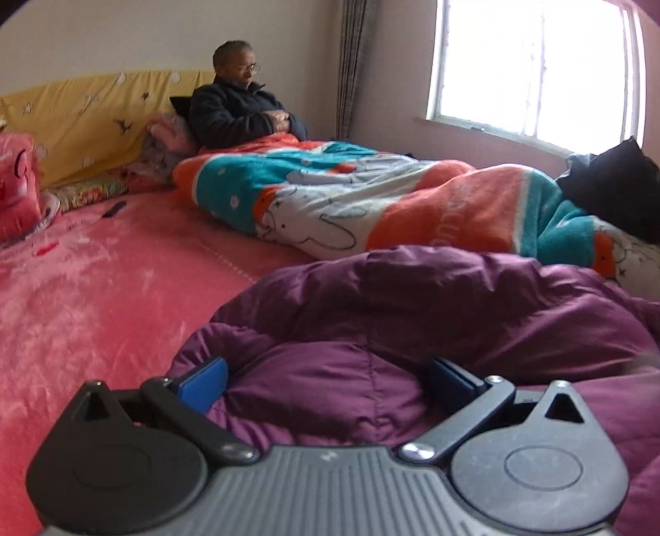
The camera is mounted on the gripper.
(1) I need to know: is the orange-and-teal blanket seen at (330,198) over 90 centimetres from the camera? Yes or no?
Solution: No.
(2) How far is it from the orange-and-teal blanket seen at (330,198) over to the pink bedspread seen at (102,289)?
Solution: 40 centimetres.
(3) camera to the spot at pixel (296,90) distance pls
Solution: 165 centimetres.
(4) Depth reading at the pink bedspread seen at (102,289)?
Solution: 38 centimetres.
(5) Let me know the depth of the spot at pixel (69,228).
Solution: 59 centimetres.
